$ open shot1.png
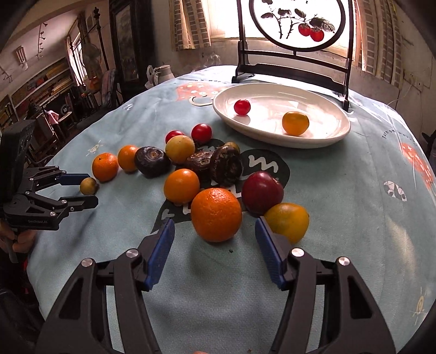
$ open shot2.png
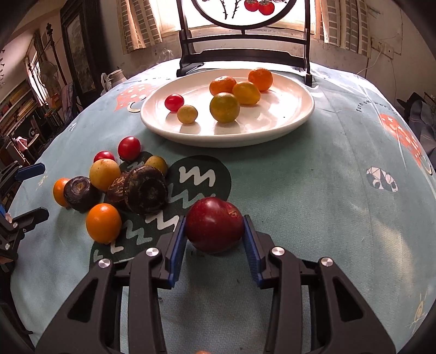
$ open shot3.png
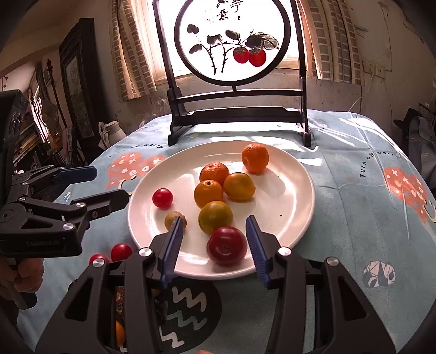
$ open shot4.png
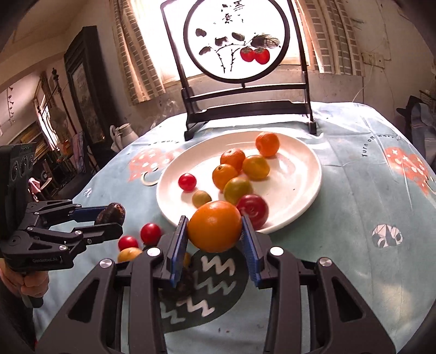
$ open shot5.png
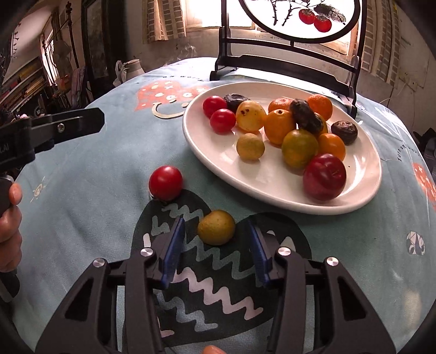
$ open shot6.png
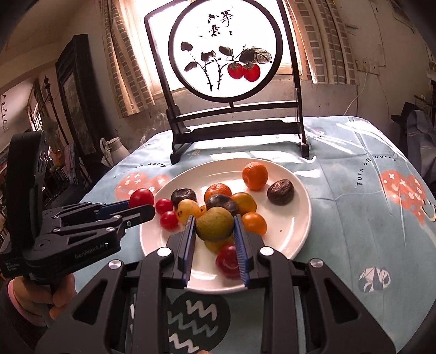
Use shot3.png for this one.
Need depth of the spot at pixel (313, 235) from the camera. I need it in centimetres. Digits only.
16.2
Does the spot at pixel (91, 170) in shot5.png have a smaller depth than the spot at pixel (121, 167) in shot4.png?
yes
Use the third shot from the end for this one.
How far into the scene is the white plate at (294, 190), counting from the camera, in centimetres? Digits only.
21.6
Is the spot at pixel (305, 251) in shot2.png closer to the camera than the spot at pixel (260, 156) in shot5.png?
yes
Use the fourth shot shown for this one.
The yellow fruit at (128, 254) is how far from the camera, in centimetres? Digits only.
16.4
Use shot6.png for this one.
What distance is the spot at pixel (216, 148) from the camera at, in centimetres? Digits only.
45.3
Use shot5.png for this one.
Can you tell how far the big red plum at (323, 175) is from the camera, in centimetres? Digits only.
10.9
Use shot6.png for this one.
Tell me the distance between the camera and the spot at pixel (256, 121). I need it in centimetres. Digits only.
40.6
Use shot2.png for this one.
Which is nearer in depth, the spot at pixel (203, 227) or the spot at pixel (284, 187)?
spot at pixel (203, 227)
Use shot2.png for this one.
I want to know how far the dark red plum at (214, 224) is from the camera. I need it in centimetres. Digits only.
9.8
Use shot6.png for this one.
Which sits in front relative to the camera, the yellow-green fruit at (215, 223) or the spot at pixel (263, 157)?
yellow-green fruit at (215, 223)
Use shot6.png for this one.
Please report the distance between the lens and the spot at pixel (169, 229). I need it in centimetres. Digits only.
24.8
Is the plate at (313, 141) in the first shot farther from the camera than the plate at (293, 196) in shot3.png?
no
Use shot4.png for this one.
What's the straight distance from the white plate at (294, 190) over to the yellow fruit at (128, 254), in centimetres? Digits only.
23.2
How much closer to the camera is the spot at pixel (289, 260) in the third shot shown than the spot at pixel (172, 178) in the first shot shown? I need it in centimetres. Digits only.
9.8
